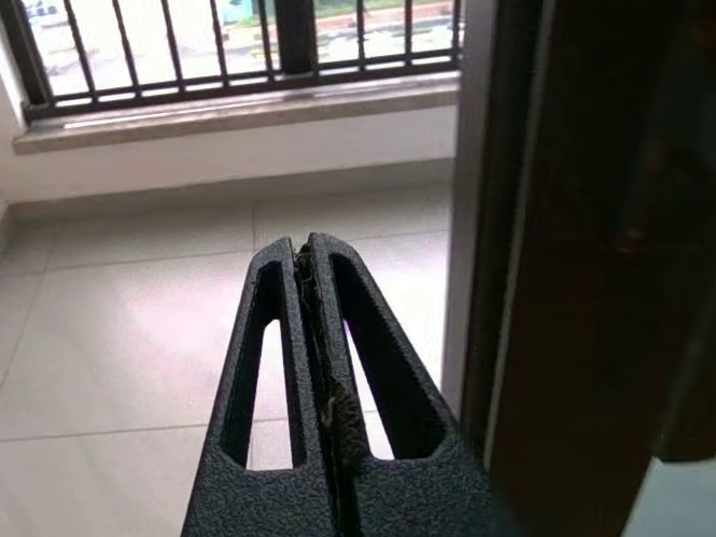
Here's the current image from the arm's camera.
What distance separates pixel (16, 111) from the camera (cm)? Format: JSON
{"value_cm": 184.7}

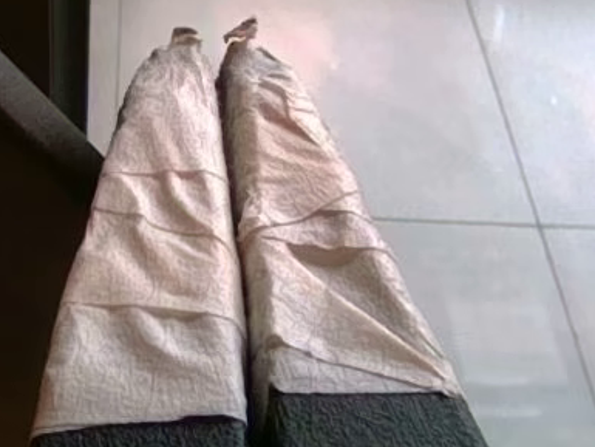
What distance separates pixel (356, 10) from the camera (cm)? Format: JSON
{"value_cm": 178.5}

